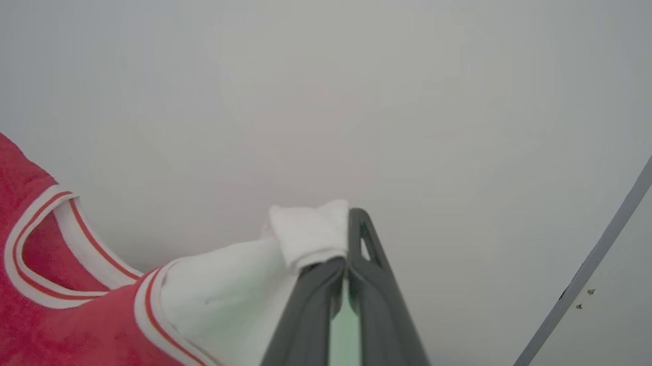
Distance of point column 500, row 318 from camera < 0.2 meters? Yes or no?
Answer:
No
Distance of point column 28, row 89 from camera < 1 meter? Yes or no?
Answer:
Yes
Distance of point column 569, row 235 from camera < 0.6 meters? Yes or no?
Answer:
Yes
Distance of point column 414, row 160 from camera < 0.27 meters? Yes or no?
Answer:
No
Distance of point column 116, row 186 from camera < 0.27 meters? Yes or no?
Answer:
No
Distance of point column 418, row 14 from camera < 0.53 meters? Yes or no?
Answer:
Yes
Give the depth of point column 201, row 34 relative to the camera. Reply in plain English.
Answer:
Its depth is about 0.457 meters.
Based on this photo, what's the distance between point column 201, row 34 and point column 500, row 318? Reply in plain English.
Answer:
Approximately 0.614 meters.
